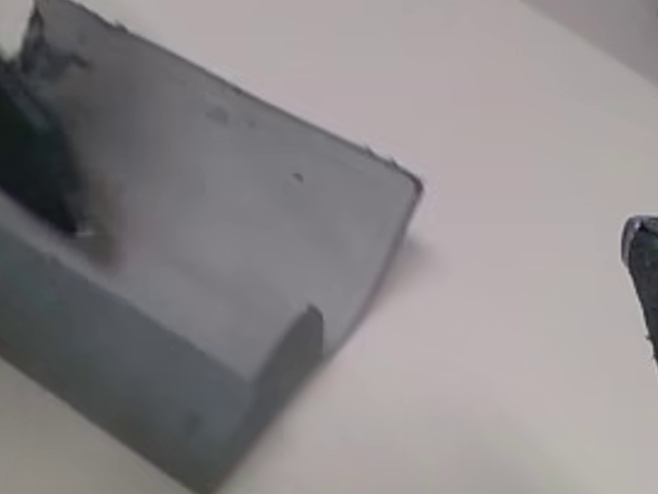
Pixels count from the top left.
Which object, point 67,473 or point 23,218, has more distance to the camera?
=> point 23,218
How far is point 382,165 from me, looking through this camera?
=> around 28.7 cm
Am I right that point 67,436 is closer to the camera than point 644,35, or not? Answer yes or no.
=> yes
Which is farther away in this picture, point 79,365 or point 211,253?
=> point 211,253
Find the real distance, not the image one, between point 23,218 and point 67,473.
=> around 7.6 cm
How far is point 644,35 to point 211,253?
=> around 33.2 cm
